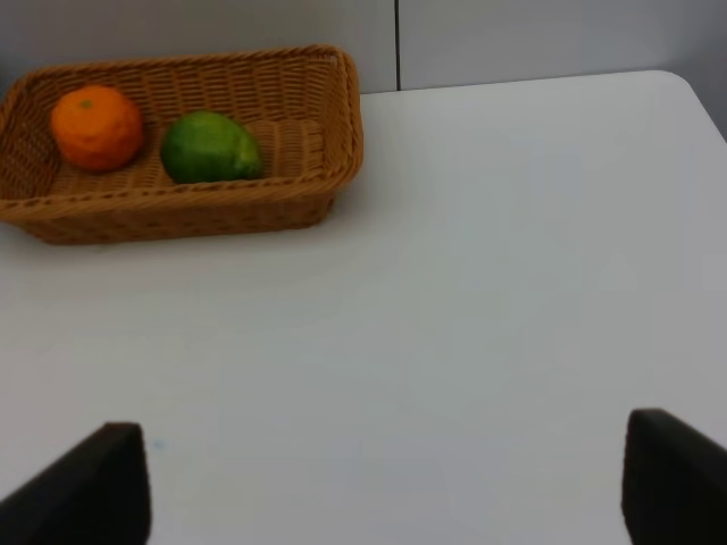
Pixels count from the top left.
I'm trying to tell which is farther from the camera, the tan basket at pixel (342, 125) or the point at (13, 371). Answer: tan basket at pixel (342, 125)
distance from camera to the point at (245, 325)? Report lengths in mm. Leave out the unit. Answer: 500
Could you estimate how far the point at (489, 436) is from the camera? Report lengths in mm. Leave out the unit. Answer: 429
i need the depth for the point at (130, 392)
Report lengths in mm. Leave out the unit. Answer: 464
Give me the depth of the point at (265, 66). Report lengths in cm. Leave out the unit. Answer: 64.2
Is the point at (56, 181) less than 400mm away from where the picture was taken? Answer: no
